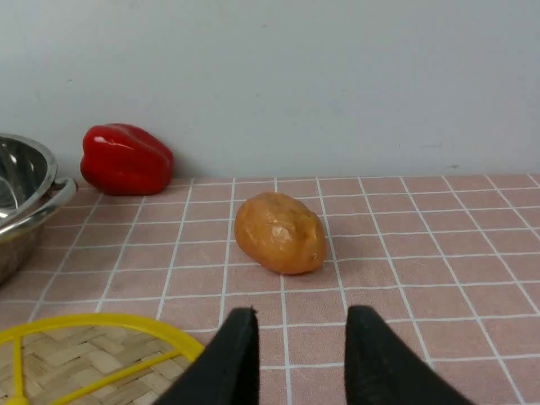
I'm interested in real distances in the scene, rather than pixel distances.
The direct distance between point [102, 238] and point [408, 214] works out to 0.30 meters.
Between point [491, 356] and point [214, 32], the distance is 0.39 meters.
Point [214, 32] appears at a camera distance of 0.52 meters.
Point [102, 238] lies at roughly 0.49 meters from the camera.
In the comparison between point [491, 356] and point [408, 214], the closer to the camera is point [491, 356].
